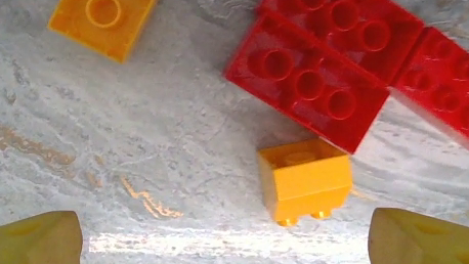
**Scanning the gripper right-to-left across the camera view, does it line up with the orange square located at (102,7) before or after crossing where it is now?**
after

**If the orange square located at (102,7) and the small orange block located at (305,181) are sorted by x with reverse=False, which ends up last, the orange square located at (102,7) or the small orange block located at (305,181)?**
the small orange block

**If the photo were flipped upside down, which of the small orange block located at (305,181) or the orange square located at (102,7) would end up nearer the top edge?**
the small orange block

